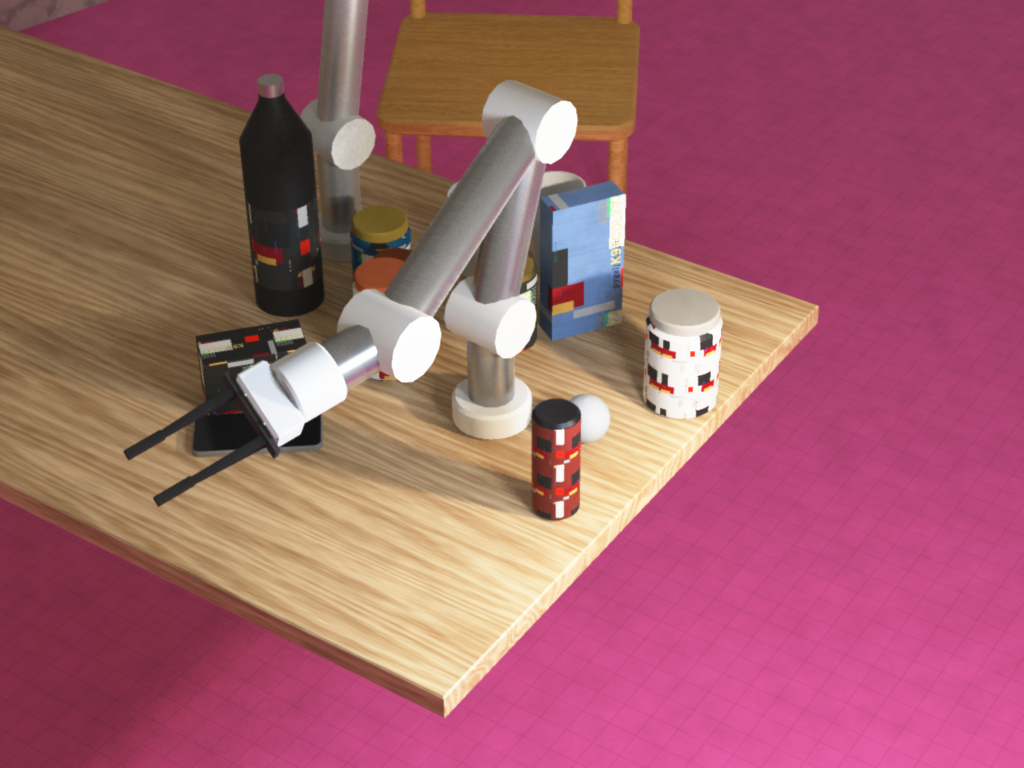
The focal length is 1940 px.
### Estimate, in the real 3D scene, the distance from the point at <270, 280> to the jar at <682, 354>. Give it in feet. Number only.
1.8

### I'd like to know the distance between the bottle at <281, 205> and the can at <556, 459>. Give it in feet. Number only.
1.7

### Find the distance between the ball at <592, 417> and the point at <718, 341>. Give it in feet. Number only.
0.6

